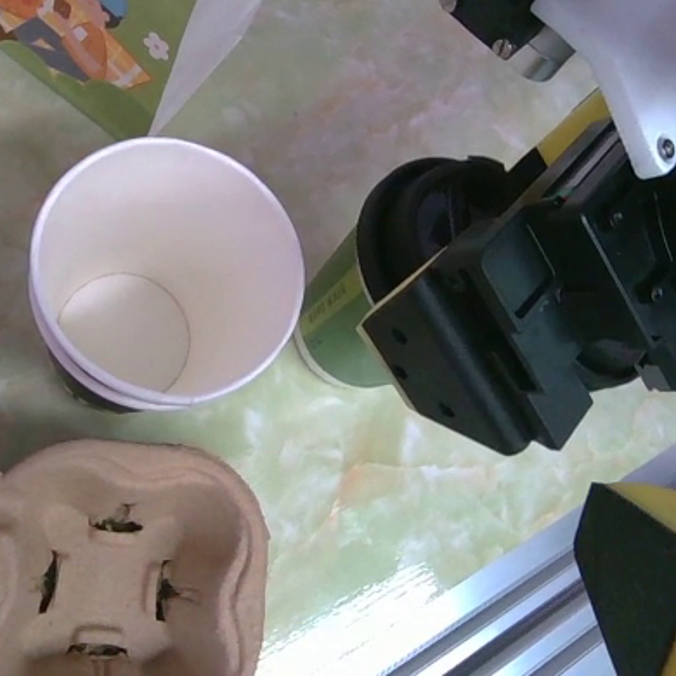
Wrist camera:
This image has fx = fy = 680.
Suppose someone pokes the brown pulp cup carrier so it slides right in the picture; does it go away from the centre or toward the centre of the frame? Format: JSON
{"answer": "toward the centre"}
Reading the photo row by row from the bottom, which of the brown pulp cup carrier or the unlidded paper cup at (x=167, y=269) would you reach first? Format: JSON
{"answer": "the brown pulp cup carrier"}
